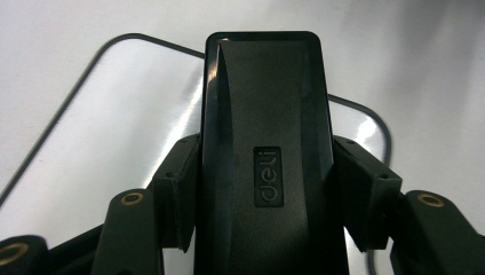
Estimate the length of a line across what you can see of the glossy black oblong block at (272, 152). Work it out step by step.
Actual size: about 4.3 cm
Edge pixels: (201, 152), (331, 152)
Size in the image = 331 - 201 = 130 px
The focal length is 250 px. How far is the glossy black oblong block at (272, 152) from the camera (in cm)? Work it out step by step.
Distance from the camera = focal length * actual size / size in the image = 250 * 4.3 / 130 = 8.3 cm
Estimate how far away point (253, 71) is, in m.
0.092
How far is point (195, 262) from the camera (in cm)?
7.5
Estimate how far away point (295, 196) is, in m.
0.079
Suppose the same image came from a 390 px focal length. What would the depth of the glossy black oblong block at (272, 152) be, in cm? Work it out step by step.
Distance from the camera = focal length * actual size / size in the image = 390 * 4.3 / 130 = 12.9 cm
